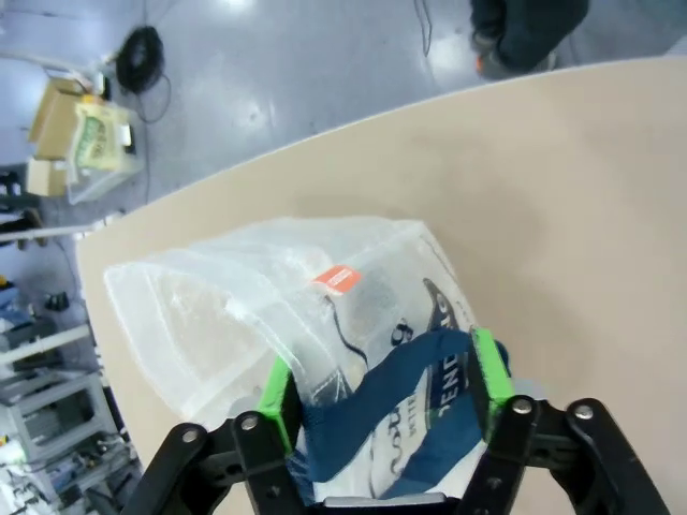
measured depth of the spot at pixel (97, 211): 183.5 centimeters
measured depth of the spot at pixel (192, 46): 148.0 centimeters
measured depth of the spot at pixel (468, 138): 37.5 centimeters
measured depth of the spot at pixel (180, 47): 150.5 centimeters
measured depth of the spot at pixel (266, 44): 135.7 centimeters
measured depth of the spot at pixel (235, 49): 140.8 centimeters
